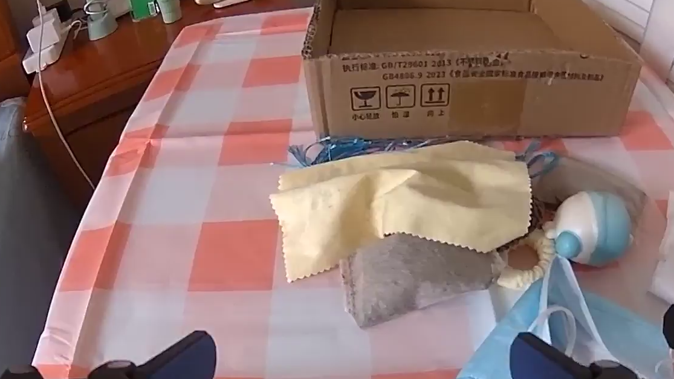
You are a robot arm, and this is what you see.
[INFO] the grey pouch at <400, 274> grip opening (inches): 1.6
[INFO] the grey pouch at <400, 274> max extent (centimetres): 7.6
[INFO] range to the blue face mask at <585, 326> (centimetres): 19.3
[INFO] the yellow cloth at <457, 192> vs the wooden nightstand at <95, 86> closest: yellow cloth
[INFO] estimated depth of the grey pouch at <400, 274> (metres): 0.239
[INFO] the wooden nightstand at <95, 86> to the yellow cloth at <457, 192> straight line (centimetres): 56.4
